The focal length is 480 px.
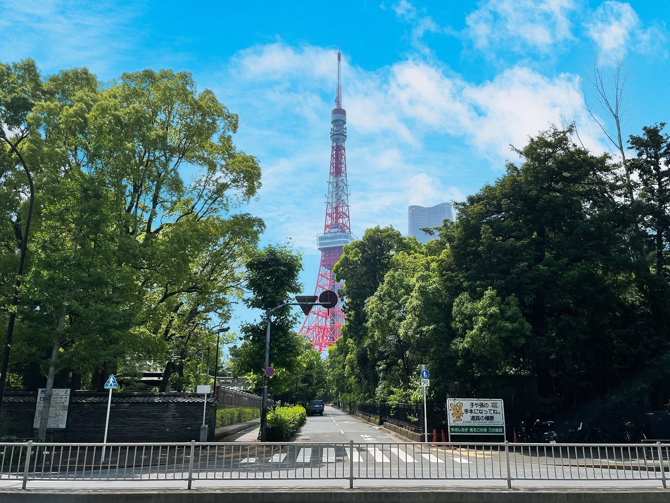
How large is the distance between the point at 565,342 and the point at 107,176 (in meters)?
22.4

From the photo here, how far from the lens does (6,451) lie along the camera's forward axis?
15.7 meters

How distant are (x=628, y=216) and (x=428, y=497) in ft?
66.3

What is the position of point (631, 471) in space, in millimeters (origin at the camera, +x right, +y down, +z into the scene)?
(6766, 5007, 10839)

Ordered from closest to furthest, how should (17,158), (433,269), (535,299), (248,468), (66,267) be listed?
(248,468), (66,267), (17,158), (535,299), (433,269)

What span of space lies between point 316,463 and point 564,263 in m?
17.2

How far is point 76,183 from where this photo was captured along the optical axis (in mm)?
18609

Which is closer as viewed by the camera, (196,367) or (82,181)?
(82,181)

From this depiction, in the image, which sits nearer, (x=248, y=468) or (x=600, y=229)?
(x=248, y=468)

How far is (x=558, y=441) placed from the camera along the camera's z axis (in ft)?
70.7

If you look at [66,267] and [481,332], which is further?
[481,332]

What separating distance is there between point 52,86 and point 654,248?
3196 cm

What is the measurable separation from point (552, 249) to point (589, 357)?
5.80 m

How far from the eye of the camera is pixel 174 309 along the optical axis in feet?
87.4

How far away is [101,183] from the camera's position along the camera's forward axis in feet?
63.0

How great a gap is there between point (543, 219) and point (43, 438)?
2428 centimetres

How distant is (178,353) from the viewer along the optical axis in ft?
96.5

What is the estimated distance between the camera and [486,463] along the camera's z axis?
16.8 metres

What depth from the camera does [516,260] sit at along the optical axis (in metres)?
24.2

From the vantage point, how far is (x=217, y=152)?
27319mm

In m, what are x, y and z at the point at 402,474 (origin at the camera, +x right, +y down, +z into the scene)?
(1.72, 5.67, 12.17)

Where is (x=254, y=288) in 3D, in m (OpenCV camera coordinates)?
(-4.47, 2.08, 26.68)

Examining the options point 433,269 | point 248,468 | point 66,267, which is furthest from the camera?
point 433,269
